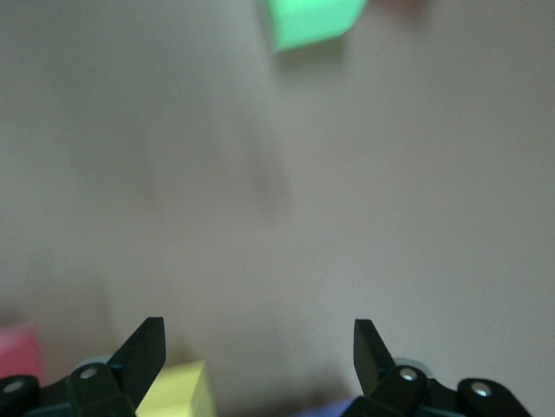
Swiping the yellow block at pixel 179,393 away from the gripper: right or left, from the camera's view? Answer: Left
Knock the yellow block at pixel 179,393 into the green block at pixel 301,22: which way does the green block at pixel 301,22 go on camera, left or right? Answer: Right
